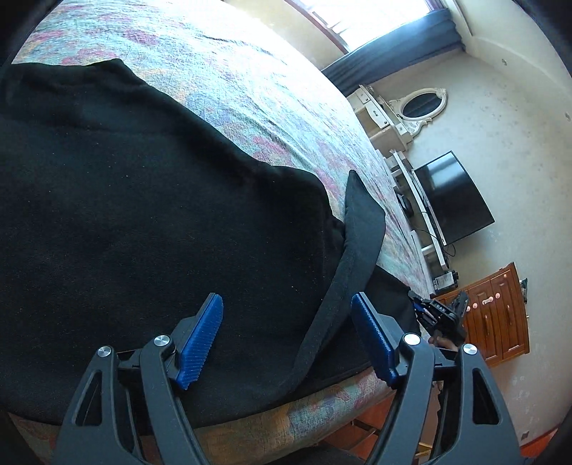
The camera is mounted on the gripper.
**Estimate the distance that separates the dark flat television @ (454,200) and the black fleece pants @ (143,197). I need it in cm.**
202.2cm.

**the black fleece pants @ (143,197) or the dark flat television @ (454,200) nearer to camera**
The black fleece pants.

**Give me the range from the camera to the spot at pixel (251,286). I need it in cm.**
14.6cm.

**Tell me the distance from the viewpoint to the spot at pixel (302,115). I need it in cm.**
40.5cm.

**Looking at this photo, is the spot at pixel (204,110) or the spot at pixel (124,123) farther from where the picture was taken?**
The spot at pixel (204,110).

